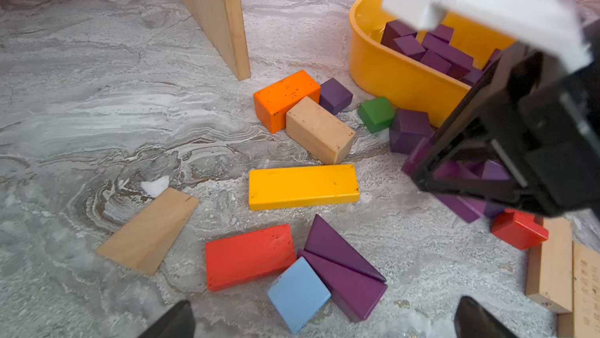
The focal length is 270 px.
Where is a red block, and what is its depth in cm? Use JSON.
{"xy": [249, 255], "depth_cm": 18.8}
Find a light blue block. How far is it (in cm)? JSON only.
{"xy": [298, 294], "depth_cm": 16.5}
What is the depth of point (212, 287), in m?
0.17
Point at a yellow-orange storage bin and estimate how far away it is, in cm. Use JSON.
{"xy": [393, 78], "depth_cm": 26.3}
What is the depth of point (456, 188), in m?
0.17
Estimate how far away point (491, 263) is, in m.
0.22
